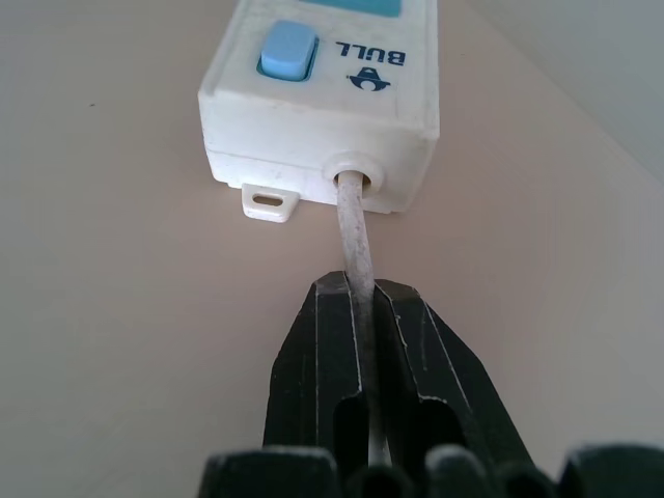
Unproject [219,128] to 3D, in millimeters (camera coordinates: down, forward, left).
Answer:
(-31, 106, 28)

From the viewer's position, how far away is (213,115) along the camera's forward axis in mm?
102

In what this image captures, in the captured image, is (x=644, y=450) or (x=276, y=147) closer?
(x=644, y=450)

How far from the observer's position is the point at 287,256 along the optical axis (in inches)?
4.82

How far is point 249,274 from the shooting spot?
117 mm

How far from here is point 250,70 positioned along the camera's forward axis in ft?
0.342

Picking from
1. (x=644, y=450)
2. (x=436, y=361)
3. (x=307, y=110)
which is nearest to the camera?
(x=644, y=450)

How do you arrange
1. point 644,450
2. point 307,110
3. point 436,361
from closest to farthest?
point 644,450 < point 436,361 < point 307,110

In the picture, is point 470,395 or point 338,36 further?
point 338,36

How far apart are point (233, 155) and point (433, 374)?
3.15 inches

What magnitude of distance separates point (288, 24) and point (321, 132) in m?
0.031

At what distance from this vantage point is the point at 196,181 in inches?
5.09

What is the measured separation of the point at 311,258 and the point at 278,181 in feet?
0.082

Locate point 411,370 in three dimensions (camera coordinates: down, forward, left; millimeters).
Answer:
(19, 63, -13)

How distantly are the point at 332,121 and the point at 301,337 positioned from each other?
2.31 inches

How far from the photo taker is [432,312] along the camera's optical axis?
75 millimetres

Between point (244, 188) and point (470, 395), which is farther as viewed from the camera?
point (244, 188)

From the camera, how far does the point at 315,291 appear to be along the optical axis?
0.082m

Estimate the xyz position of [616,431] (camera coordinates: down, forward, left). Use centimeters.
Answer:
(5.1, 11.3, -8.1)

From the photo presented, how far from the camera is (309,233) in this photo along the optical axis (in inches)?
5.03

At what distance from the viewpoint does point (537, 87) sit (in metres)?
0.190

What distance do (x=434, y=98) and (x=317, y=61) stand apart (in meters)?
0.033

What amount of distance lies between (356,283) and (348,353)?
0.088 ft
